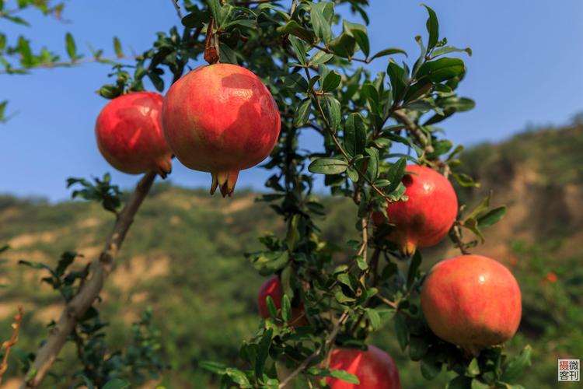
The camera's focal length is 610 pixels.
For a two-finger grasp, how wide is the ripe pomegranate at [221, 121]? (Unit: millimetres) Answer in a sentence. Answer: The ripe pomegranate at [221, 121] has a width of 92 mm.
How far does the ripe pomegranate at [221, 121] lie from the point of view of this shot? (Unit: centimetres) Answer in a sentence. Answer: The ripe pomegranate at [221, 121] is at a depth of 48.2 cm.
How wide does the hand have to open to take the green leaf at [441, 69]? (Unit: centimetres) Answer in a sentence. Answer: The green leaf at [441, 69] is approximately 2.1 cm in width.
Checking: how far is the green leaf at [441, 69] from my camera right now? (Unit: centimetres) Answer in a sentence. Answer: The green leaf at [441, 69] appears at a camera distance of 56.8 cm.
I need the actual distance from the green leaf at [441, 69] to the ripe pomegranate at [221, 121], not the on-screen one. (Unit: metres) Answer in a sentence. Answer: A string stretched from the green leaf at [441, 69] to the ripe pomegranate at [221, 121] would measure 0.222 m.
